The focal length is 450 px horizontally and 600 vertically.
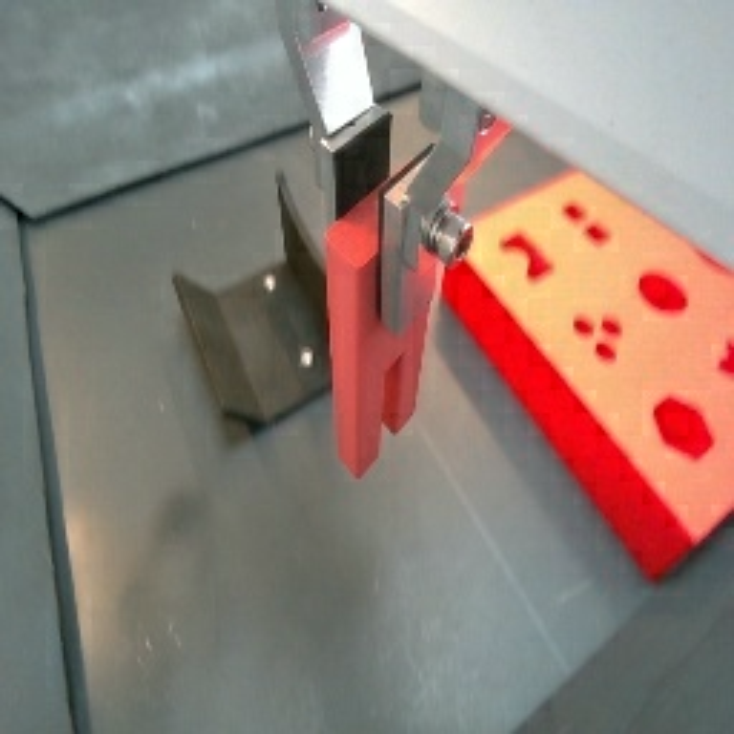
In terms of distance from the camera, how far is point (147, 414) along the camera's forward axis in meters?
0.346

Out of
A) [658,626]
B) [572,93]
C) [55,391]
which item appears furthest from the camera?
[55,391]

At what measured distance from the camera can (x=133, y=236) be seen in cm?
45.1

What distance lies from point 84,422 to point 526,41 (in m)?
0.369

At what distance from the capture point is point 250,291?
1.316 ft

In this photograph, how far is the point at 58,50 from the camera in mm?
460

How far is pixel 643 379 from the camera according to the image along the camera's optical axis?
0.975 feet

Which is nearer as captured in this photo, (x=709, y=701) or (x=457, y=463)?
(x=709, y=701)

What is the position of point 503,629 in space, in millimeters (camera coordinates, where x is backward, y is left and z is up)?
(-269, -88, -119)

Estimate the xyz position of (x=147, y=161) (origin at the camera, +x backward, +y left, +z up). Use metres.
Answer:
(-0.489, 0.232, 0.169)

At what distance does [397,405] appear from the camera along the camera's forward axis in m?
0.208

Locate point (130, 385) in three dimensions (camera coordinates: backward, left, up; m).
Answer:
(-0.359, 0.184, -0.011)

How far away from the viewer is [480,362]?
370 millimetres

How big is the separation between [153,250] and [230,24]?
231mm

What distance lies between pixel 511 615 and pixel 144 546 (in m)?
0.238

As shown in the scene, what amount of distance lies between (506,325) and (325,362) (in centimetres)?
14.2

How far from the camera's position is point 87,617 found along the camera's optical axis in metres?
0.273

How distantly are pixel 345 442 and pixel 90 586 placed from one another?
203mm

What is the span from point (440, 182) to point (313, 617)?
22.7cm

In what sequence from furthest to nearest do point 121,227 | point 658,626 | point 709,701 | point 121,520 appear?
point 121,227 → point 121,520 → point 658,626 → point 709,701

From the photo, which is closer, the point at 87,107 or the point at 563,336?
the point at 563,336

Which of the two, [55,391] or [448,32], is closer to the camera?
[448,32]

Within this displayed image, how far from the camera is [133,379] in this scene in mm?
362
